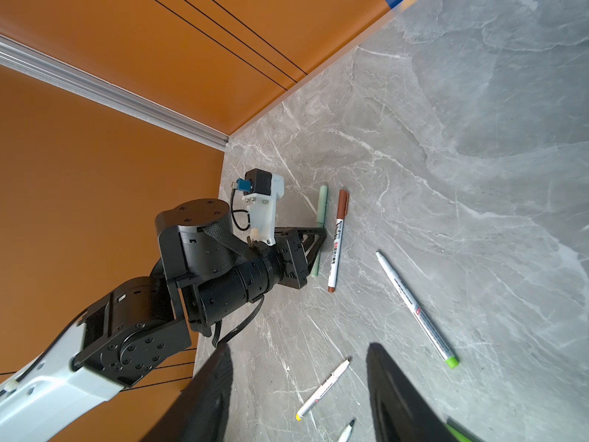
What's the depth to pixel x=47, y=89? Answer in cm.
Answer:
58.6
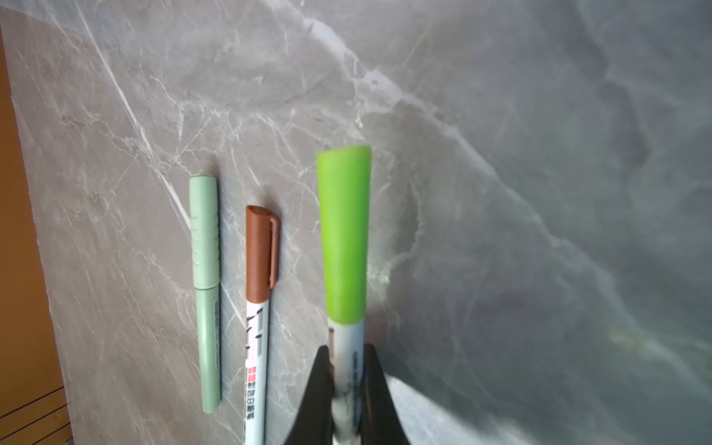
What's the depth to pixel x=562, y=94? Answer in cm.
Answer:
6.1
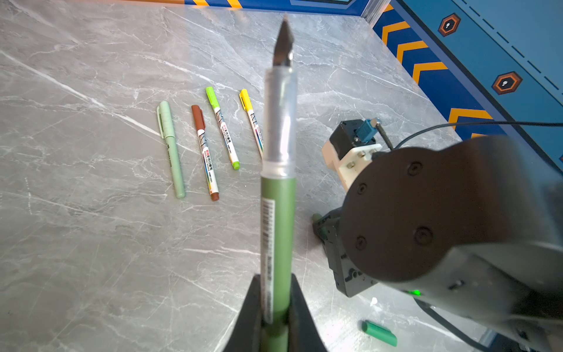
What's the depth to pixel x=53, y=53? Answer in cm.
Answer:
27.1
